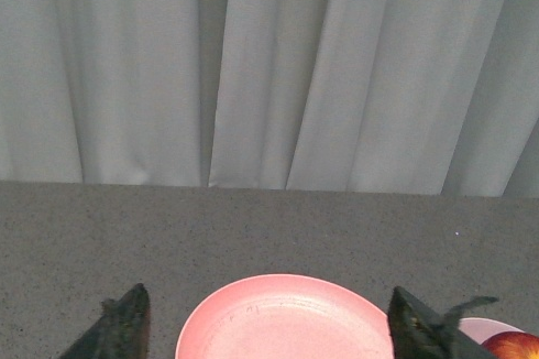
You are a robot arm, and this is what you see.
1. how far is the apple off the gripper line vertically in the hand cam
Reply in plain English.
Move 21.3 centimeters down.
2. How far forward along the gripper's axis does the apple sit relative to the gripper's fingertips? Reply in plain English.
About 17.7 centimeters.
3. In order to align with the apple, should the arm translate left or right? Reply in plain English.
Should be right.
